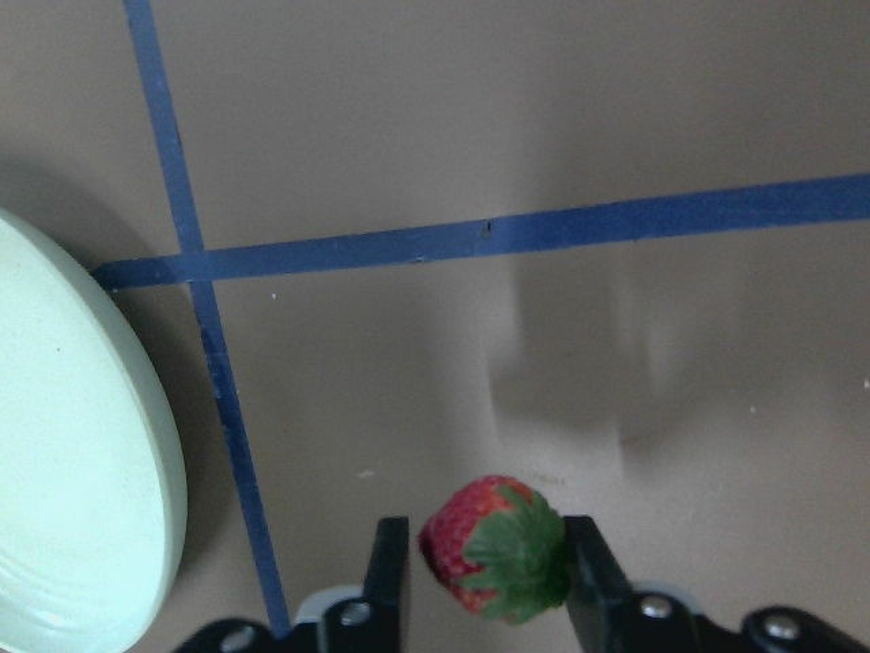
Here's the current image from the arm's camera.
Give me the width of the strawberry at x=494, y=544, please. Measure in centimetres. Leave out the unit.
3.3

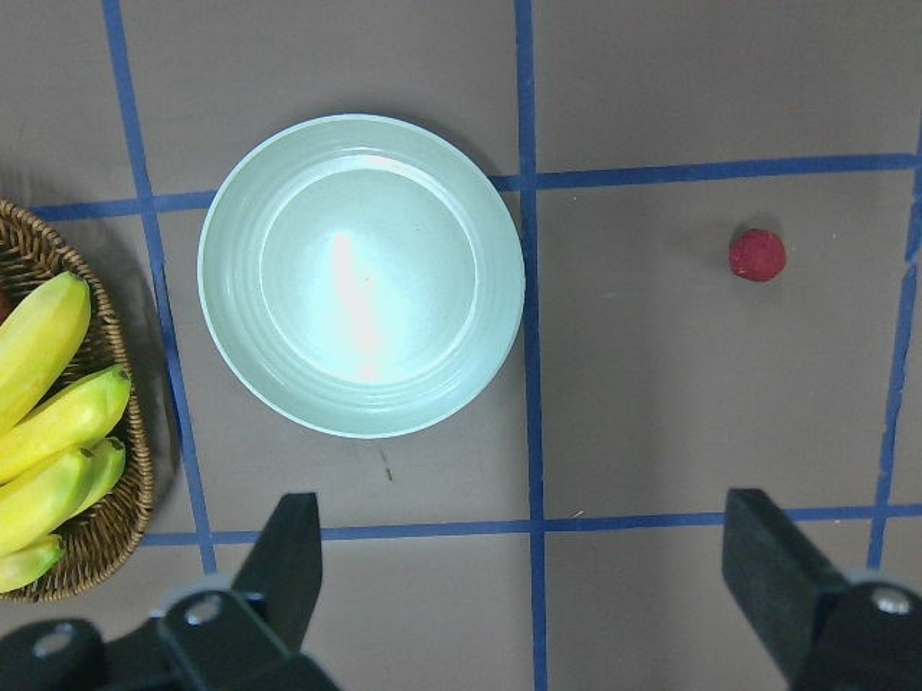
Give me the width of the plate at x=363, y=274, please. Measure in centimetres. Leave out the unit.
19.4

